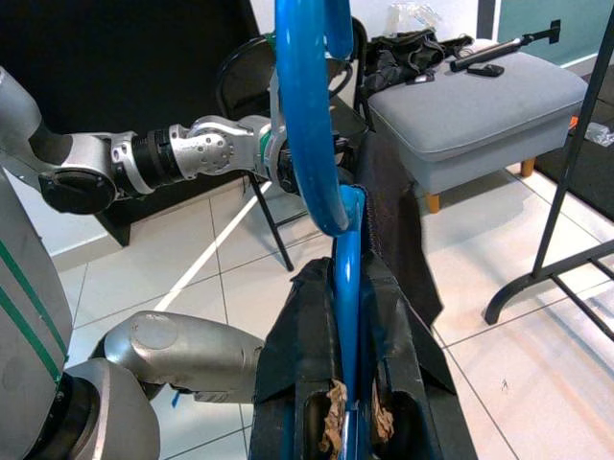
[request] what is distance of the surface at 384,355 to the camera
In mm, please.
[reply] 68 millimeters
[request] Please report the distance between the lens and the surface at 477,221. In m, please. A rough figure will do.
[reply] 1.08 meters
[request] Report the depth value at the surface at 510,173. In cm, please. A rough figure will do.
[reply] 117 centimeters
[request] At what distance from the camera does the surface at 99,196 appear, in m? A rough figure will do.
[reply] 0.36 meters
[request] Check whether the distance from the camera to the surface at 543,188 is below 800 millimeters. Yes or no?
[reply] no
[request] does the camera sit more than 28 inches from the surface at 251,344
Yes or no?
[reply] no
